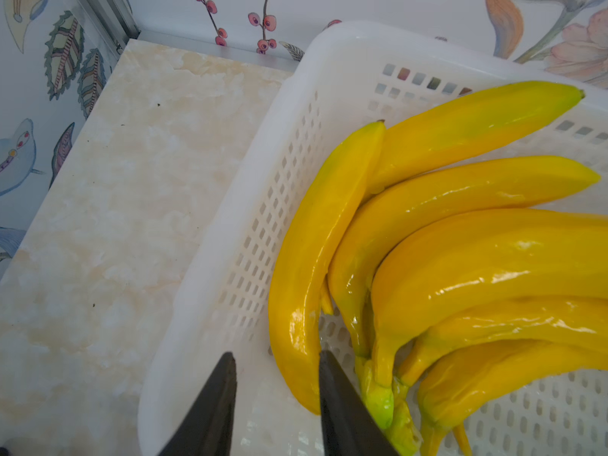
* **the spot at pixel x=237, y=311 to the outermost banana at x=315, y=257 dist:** 57 millimeters
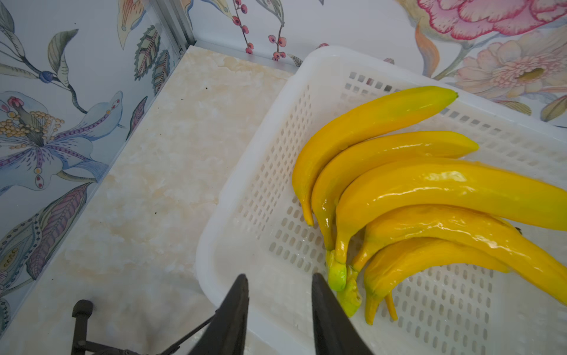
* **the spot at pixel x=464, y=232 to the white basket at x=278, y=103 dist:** 203 millimeters
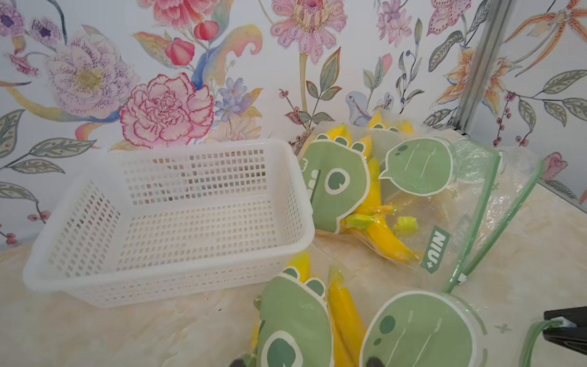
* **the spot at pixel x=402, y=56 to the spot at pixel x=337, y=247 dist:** 437 millimeters
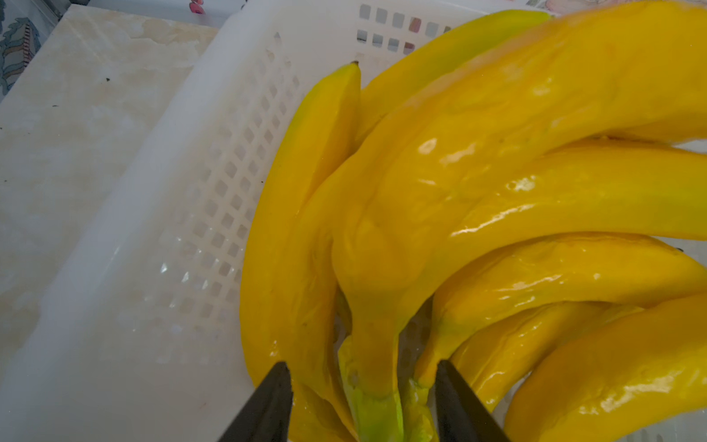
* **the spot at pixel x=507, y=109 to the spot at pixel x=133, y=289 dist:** 136 millimeters
